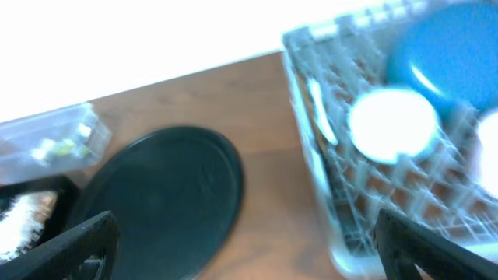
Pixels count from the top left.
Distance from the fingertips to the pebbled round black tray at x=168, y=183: 44.7 centimeters.
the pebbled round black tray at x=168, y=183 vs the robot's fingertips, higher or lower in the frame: Higher.
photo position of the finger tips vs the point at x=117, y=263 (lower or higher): Higher.
